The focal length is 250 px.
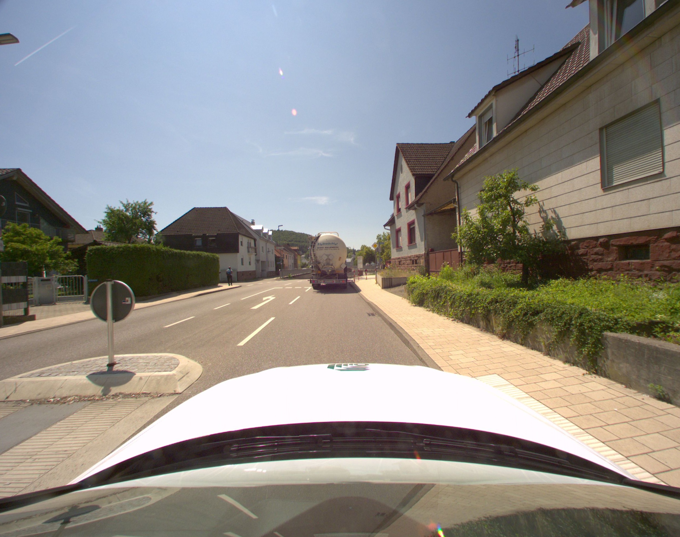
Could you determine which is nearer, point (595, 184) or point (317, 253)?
point (595, 184)

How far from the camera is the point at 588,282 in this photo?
518 centimetres

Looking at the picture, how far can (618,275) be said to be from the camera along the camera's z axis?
496 centimetres

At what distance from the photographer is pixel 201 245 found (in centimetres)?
3548

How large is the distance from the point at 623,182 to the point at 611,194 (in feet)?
0.95

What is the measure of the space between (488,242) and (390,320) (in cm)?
359

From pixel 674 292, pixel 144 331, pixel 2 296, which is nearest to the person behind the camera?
pixel 674 292

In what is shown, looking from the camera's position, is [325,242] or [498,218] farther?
[325,242]

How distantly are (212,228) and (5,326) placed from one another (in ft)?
105

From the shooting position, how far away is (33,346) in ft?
17.3

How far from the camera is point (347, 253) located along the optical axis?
54.8ft

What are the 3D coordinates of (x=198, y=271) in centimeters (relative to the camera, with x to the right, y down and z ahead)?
(-1051, 31, 1830)

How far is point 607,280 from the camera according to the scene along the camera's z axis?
5085 mm

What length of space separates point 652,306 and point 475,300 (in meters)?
2.45

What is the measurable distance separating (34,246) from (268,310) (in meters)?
14.4

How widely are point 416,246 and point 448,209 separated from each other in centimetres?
340

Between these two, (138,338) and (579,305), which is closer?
(579,305)

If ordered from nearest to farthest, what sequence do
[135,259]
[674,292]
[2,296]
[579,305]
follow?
[579,305] → [674,292] → [2,296] → [135,259]

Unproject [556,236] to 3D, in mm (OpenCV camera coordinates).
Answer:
(5379, -752, 6462)

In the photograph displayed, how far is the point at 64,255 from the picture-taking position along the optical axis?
569 inches

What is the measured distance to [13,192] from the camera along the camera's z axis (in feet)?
61.9

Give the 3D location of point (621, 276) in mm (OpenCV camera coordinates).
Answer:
(5699, 193, 5244)

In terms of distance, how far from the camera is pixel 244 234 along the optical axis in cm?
3919
